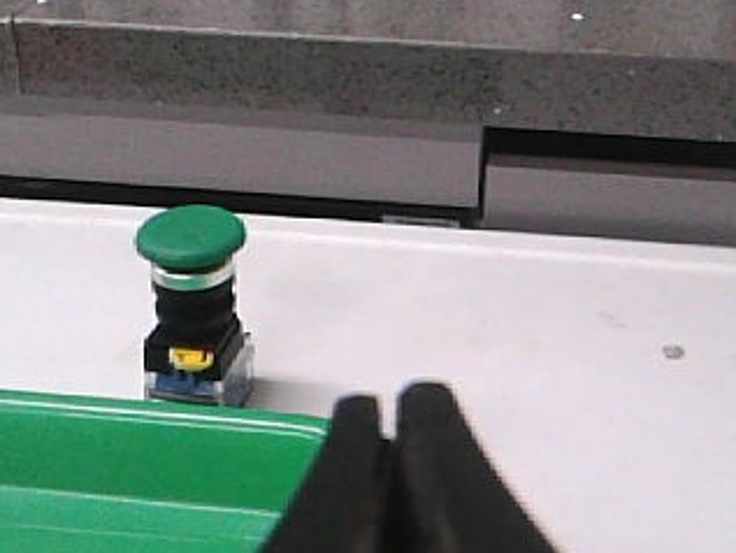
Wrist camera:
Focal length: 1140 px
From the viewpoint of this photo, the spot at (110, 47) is 53.0 cm away.
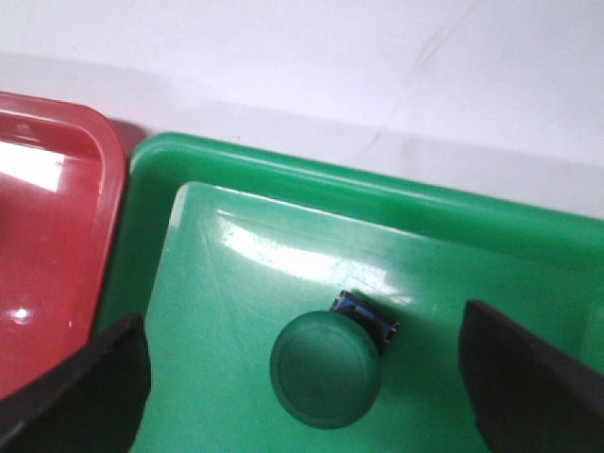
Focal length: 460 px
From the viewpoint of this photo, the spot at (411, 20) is 23.5 cm away.
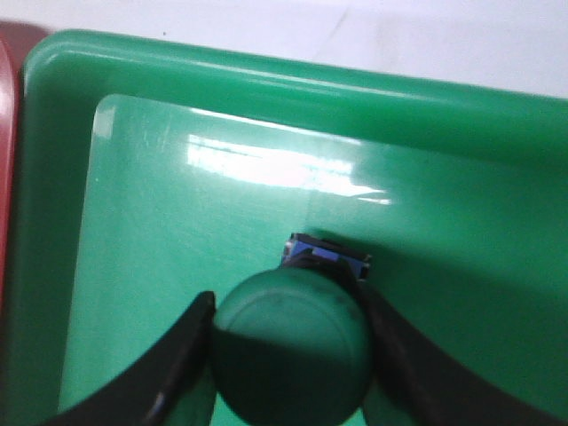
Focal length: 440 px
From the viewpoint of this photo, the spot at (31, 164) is 18.1 cm away.
